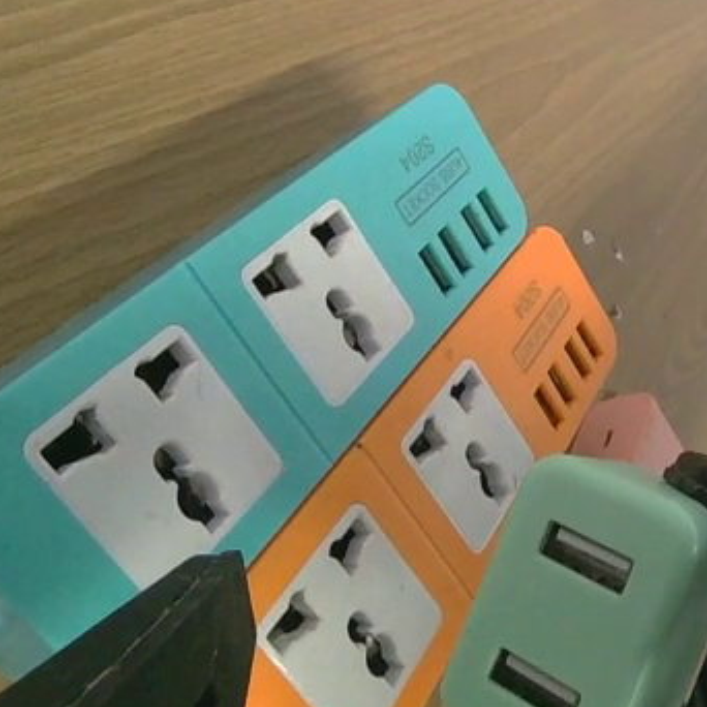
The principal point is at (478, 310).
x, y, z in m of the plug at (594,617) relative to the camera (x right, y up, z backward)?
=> 0.015, -0.039, -0.103
